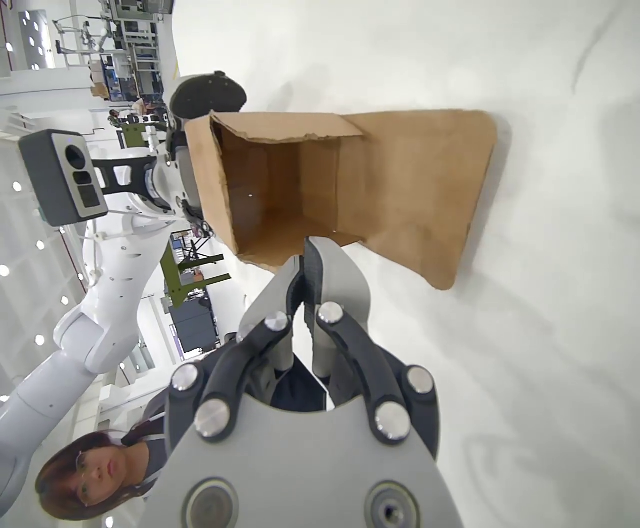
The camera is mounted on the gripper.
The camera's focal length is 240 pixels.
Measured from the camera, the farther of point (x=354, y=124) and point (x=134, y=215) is point (x=134, y=215).
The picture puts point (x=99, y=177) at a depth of 22.6 cm.
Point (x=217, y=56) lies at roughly 29.2 cm from the camera.
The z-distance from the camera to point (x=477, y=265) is 9.8 cm.
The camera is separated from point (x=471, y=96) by 8.2 cm.
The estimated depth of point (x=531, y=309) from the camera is 8.4 cm.
